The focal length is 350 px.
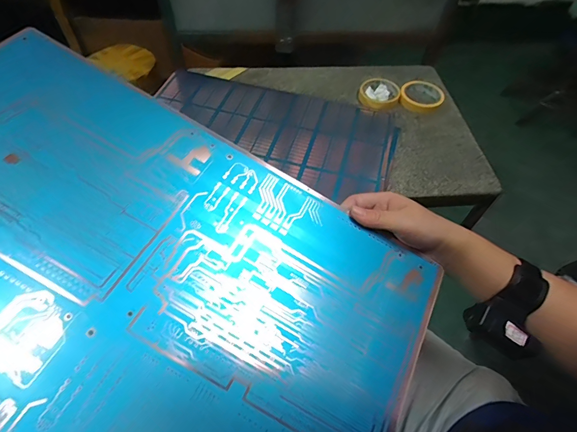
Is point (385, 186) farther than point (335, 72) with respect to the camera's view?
No

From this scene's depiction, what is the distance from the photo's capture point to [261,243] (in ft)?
1.10

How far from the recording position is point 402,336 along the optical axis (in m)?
0.33

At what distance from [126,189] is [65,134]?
79 millimetres

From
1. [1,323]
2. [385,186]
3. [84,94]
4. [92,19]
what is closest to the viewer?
[1,323]

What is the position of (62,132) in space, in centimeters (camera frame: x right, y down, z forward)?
(-21.2, -7.8, 33.2)

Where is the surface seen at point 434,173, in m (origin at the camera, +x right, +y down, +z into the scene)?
(0.273, -0.081, 0.660)

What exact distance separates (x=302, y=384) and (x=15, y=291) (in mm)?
237

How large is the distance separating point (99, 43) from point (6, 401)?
4.476ft

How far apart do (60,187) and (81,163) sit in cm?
2.8

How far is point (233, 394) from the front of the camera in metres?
0.28

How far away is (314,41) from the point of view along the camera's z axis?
1001 mm

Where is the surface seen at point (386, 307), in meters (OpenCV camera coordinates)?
(0.094, 0.088, 0.339)

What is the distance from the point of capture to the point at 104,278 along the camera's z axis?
29.2 cm

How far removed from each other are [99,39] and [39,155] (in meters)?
1.20

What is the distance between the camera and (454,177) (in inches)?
26.01

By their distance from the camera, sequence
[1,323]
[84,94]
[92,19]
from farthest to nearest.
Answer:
[92,19] > [84,94] > [1,323]

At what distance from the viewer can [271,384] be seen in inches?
11.31

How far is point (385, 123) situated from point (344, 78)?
161mm

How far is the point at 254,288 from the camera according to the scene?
12.42 inches

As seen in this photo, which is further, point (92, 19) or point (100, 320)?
point (92, 19)

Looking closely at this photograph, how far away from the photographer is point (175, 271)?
30.6 centimetres

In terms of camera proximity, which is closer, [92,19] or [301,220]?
[301,220]
